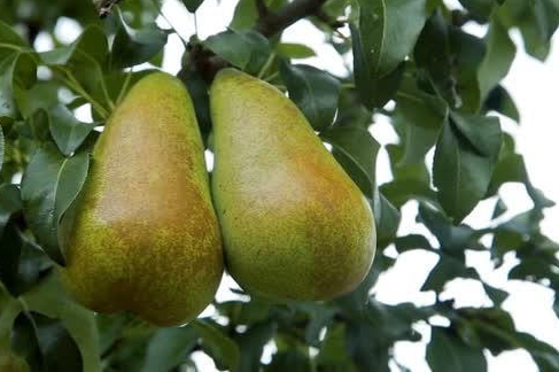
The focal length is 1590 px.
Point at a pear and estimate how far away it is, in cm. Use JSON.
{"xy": [146, 212], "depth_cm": 66.7}
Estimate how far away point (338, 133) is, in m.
0.785
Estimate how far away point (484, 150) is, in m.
0.783
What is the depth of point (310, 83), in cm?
78.2
